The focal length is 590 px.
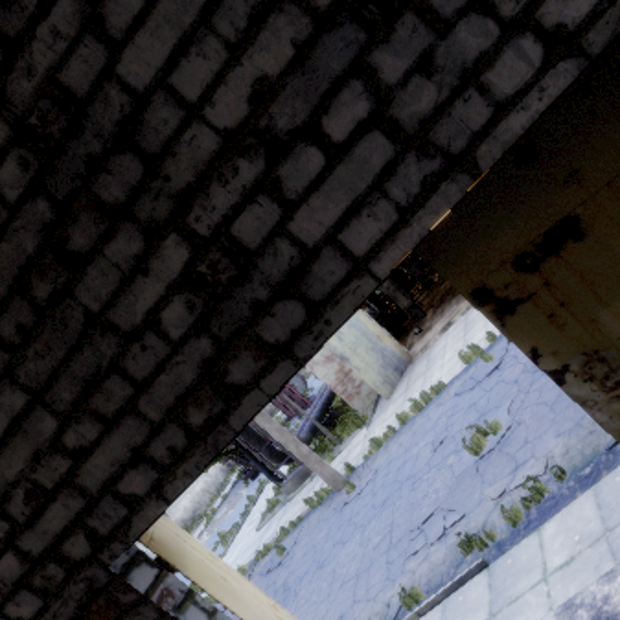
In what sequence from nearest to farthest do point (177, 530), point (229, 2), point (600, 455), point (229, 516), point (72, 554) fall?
1. point (229, 2)
2. point (72, 554)
3. point (177, 530)
4. point (600, 455)
5. point (229, 516)

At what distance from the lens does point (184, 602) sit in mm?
4999

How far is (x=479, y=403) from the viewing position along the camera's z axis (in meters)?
13.7

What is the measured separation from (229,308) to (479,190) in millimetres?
2079

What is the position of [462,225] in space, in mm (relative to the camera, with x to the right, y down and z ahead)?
(1265, -689, 4688)

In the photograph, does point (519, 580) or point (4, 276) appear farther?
point (519, 580)

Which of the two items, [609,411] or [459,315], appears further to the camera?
[459,315]

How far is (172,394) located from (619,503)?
18.9 ft

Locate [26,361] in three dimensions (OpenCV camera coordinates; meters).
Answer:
(-1.87, 0.36, 4.43)

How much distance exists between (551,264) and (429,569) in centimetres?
729

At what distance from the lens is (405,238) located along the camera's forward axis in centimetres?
344

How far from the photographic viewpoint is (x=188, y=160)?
12.1 ft

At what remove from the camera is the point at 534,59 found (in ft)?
9.74

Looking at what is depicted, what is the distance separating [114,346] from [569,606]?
5.68m

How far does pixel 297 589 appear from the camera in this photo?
1505 centimetres

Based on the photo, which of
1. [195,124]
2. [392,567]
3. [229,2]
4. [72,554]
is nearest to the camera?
[229,2]

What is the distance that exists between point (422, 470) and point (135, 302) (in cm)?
1103

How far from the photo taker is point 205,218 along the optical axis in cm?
376

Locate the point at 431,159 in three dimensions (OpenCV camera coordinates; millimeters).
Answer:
(698, -847, 3269)

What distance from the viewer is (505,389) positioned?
1293 cm

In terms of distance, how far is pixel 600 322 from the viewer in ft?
14.6

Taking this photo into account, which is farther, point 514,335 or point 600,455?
point 600,455

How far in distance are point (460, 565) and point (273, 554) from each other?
1189cm
